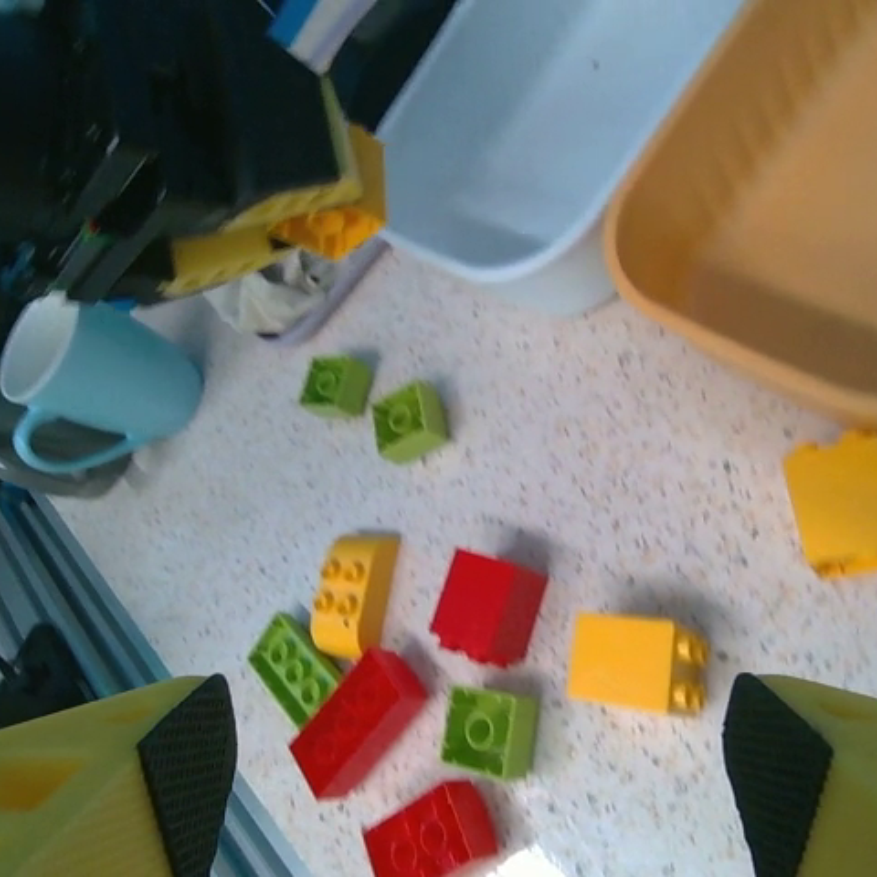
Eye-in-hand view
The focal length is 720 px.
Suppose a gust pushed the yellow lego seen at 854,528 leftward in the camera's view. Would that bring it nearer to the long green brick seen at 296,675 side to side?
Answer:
yes
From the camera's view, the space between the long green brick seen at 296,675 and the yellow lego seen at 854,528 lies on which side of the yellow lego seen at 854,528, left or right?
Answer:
left
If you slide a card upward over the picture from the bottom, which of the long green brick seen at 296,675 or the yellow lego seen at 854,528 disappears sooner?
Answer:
the long green brick
